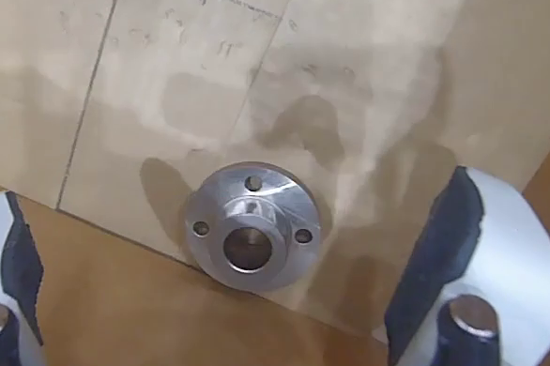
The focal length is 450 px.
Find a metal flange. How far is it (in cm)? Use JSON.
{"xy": [253, 231], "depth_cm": 18.4}
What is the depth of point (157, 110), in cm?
18.6
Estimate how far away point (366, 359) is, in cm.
19.3
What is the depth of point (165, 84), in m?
0.182
